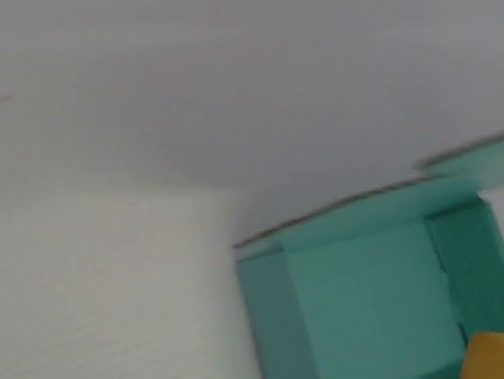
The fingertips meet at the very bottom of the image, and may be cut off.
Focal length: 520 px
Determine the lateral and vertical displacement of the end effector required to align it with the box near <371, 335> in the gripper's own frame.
Right by 10.1 cm; down by 13.6 cm.
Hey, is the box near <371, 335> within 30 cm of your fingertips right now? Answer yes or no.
Yes.
